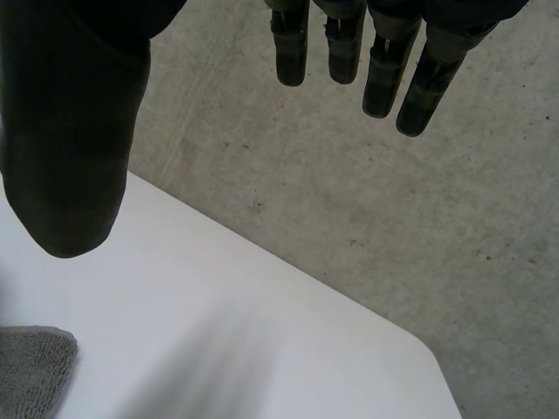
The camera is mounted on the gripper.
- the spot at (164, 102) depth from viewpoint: 0.693 m
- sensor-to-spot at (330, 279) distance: 0.708 m
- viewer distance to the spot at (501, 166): 0.610 m
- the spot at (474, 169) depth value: 0.619 m
